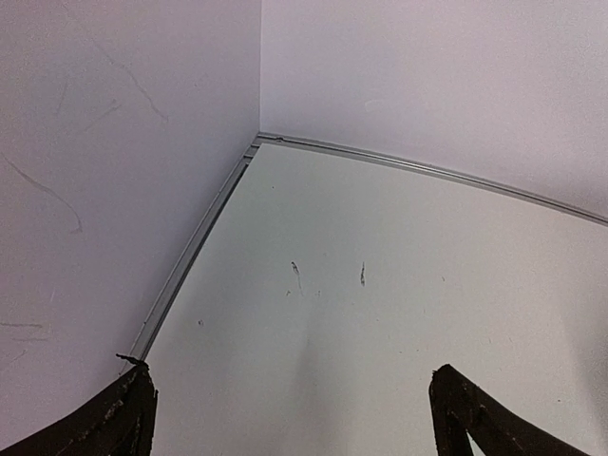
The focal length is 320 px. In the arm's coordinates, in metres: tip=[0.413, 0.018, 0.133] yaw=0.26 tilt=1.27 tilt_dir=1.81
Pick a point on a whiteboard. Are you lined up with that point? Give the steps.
Whiteboard: pixel (283, 353)
Spot straight below the gripper: (280, 443)
Error right in the picture: about 0.001 m
Error up in the picture: about 0.072 m
Picture right, in the arm's axes = (cos(yaw), sin(yaw)) = (cos(0.26), sin(0.26)) = (0.966, 0.257)
Picture up, in the arm's axes = (-sin(yaw), cos(yaw)) = (-0.257, 0.966)
Move = error right * picture right + error up * picture up = 0.001 * (0.966, 0.257) + 0.072 * (-0.257, 0.966) = (-0.018, 0.070) m
Target = tip + move = (0.413, 0.018) + (-0.018, 0.070) = (0.395, 0.088) m
Length of the move = sqrt((-0.018)^2 + 0.070^2) = 0.072 m
Lined up (within 0.02 m)? 0.072 >= 0.02, so no
